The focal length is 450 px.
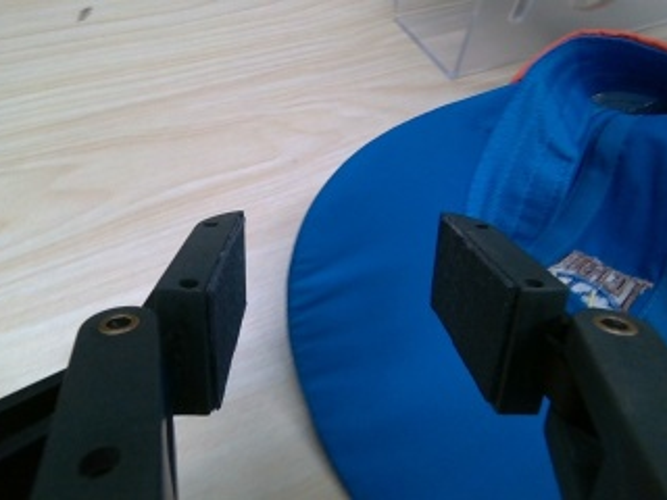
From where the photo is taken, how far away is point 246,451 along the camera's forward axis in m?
0.136

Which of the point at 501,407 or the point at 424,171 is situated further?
the point at 424,171

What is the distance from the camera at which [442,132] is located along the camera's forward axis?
0.161m

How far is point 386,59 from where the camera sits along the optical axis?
0.253m

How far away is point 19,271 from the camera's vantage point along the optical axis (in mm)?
163

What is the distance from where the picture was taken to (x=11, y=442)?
61mm

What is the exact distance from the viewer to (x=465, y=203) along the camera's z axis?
16.9cm

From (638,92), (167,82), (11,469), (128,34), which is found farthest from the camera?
(128,34)

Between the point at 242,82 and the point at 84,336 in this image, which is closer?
the point at 84,336

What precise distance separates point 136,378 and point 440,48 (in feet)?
0.833

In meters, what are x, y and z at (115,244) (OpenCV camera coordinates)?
(-0.085, -0.002, 0.173)

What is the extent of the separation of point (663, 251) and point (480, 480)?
3.97 inches

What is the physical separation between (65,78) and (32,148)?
52 mm

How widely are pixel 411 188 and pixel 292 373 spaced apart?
0.243 ft

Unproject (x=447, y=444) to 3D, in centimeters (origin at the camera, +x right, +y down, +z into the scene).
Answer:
(3.4, 5.8, 13.6)

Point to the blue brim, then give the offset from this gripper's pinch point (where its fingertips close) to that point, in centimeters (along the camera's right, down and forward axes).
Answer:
(372, 344), offset (1.2, 3.5, 3.7)

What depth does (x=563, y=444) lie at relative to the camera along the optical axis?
0.230 ft

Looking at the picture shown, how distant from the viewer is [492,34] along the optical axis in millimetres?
230
